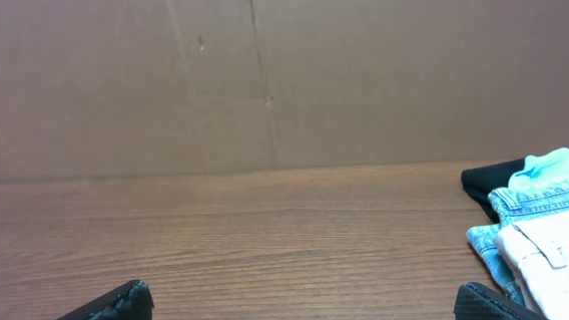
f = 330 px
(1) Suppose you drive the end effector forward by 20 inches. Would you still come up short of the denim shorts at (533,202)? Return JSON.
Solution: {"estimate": false}
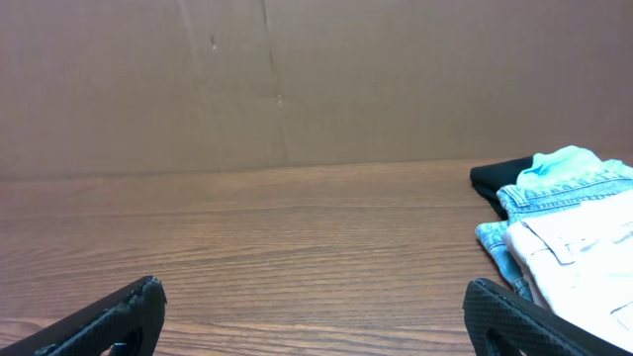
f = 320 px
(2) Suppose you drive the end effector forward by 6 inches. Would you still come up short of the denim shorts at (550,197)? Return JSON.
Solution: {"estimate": true}
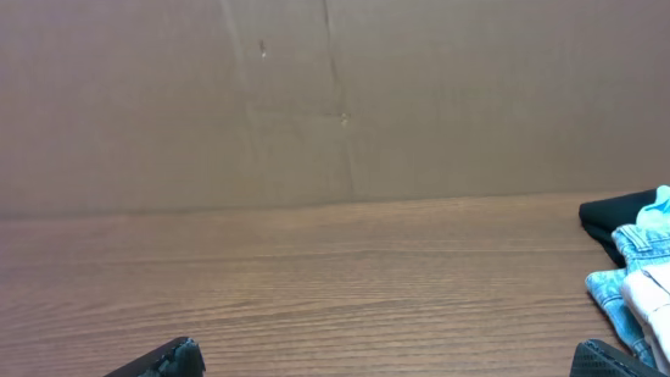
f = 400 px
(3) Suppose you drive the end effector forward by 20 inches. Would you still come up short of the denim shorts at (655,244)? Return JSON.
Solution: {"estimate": false}
